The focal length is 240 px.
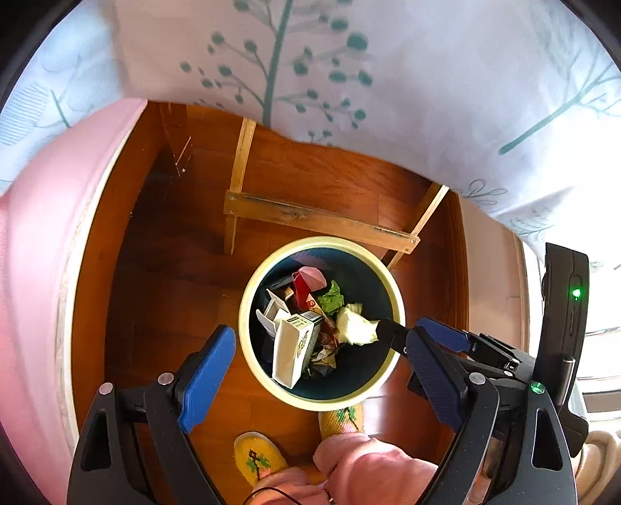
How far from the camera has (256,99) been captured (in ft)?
0.264

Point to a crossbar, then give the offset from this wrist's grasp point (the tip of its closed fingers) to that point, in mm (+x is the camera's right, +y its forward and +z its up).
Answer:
[318, 218], offset (-5, 317, 127)

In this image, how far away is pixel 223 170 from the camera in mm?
586

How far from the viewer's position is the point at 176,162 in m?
0.479

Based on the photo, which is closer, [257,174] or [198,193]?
[198,193]

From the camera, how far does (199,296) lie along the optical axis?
514 millimetres

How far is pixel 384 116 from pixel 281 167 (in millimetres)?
627

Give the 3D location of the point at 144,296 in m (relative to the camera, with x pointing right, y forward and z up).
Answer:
(-0.425, 0.458, -0.070)

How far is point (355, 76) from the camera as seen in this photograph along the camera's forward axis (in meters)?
0.066

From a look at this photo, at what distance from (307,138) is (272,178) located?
0.576 metres

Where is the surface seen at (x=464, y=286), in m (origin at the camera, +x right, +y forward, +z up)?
(0.483, 0.699, -0.064)

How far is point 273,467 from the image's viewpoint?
404mm

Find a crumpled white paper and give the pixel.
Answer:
(355, 326)

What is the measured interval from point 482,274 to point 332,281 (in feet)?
1.715

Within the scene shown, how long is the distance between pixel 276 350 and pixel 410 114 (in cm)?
31.5

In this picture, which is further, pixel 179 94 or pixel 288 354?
pixel 288 354

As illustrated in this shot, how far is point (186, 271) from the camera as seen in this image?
51.2 centimetres

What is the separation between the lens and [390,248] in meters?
0.518

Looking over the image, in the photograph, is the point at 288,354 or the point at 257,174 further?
the point at 257,174
